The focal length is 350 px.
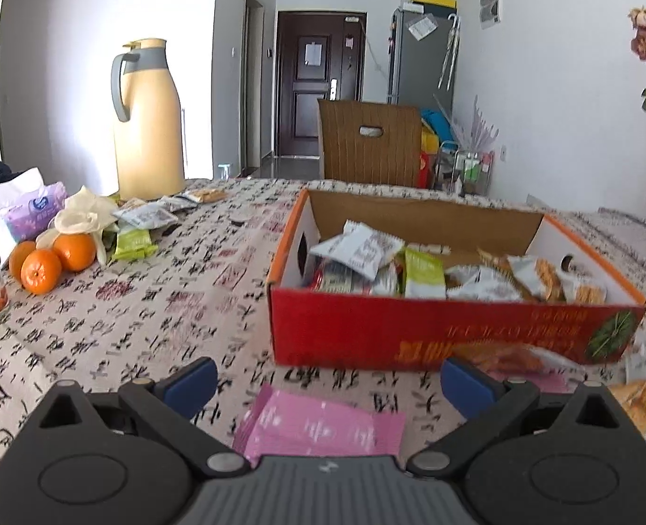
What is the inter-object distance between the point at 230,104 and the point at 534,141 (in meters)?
2.542

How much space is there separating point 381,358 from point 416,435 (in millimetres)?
61

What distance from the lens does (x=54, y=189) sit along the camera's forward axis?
39.0cm

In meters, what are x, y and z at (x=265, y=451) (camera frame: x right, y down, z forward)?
(-0.030, 0.097, 0.161)

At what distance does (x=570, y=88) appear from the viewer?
1.047 metres

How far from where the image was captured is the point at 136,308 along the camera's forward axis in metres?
0.299

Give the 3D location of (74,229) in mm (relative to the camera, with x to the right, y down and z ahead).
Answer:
(-291, -41, 336)

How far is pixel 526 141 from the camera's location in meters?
1.484

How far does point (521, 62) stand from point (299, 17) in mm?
3522

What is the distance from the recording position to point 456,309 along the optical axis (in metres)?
0.211

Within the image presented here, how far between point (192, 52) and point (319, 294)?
2811 millimetres

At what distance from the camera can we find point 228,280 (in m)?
0.352

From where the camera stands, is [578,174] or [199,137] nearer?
[578,174]

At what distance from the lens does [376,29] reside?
12.574 feet

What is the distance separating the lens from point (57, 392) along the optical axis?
7.0cm

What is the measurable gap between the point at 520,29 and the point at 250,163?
10.127 feet

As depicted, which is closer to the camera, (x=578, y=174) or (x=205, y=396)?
(x=205, y=396)

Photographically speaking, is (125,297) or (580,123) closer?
(125,297)

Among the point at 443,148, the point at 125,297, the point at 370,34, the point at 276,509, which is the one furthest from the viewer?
the point at 370,34

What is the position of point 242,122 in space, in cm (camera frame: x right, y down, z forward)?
(-83.6, -145.6, 338.8)

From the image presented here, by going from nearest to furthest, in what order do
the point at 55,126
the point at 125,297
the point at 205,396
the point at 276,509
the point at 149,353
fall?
1. the point at 276,509
2. the point at 205,396
3. the point at 149,353
4. the point at 125,297
5. the point at 55,126

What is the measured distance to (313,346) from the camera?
0.771ft

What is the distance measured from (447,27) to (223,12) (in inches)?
74.07
